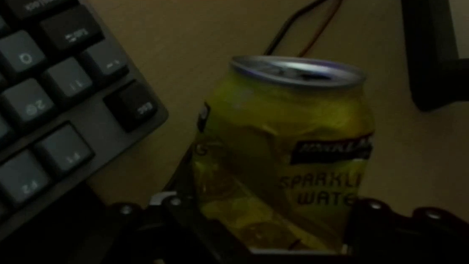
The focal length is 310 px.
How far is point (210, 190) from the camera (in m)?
0.13
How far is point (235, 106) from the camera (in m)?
0.12
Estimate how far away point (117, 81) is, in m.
0.14
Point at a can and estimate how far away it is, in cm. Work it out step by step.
Position in the image: (282, 144)
Edge pixels: (192, 145), (367, 160)
Size in pixels = √((367 − 192)² + (160 − 145)²) = 176 px
Actual size ≈ 6.8 cm
Depth = focal length × actual size ÷ size in pixels = 310 × 6.8 ÷ 176 = 12.0 cm
